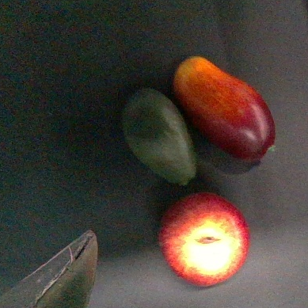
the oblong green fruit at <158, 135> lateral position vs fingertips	4.7 cm left
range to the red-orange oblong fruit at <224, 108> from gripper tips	21.7 cm
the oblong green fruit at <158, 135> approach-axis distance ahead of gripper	19.7 cm
